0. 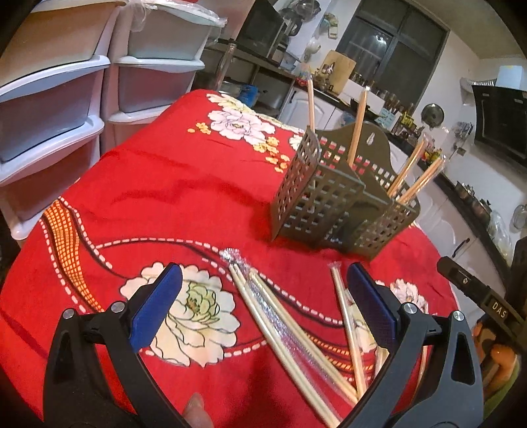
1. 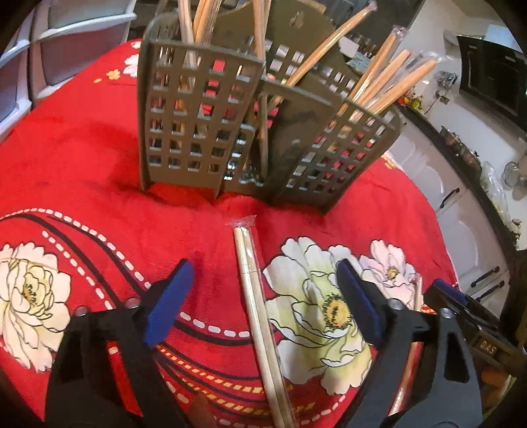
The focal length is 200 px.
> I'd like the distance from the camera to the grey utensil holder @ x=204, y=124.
111 mm
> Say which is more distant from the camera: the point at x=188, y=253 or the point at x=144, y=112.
The point at x=188, y=253
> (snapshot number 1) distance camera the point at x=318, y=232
171 mm
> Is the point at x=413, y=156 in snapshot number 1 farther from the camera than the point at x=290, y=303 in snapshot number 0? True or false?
True
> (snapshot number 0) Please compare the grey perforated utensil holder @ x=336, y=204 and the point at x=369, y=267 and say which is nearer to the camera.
The grey perforated utensil holder @ x=336, y=204
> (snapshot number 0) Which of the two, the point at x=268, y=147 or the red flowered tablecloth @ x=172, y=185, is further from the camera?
The point at x=268, y=147
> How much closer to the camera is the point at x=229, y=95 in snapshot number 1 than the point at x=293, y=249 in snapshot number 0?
138 mm
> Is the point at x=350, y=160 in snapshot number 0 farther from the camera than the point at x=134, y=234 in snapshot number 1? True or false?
True
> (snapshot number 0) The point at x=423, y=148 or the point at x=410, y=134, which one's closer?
The point at x=423, y=148
